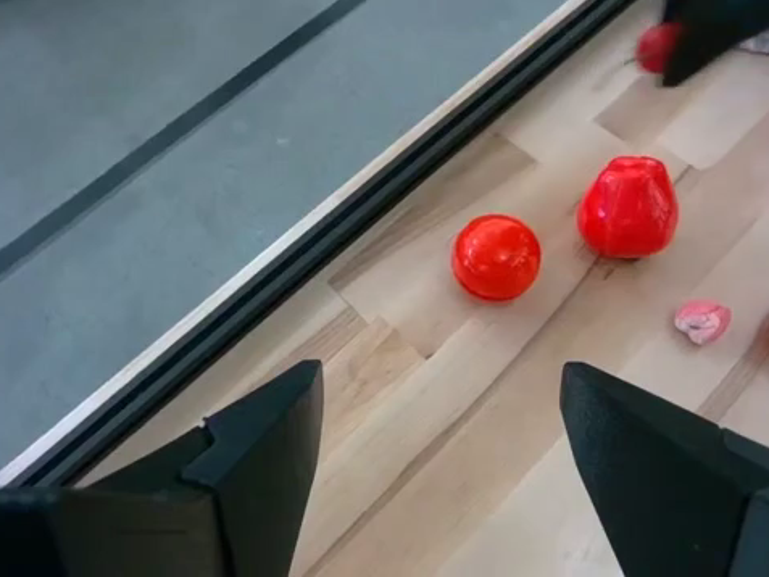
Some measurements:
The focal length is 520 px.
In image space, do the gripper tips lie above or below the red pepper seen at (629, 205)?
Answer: below
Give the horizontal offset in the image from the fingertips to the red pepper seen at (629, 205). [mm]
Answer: 125 mm right
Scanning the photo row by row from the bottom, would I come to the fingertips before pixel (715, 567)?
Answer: no
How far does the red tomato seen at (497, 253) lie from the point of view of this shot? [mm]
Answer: 309 mm
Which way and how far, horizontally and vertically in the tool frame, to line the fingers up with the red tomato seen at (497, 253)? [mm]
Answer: 49 mm right, then 29 mm down
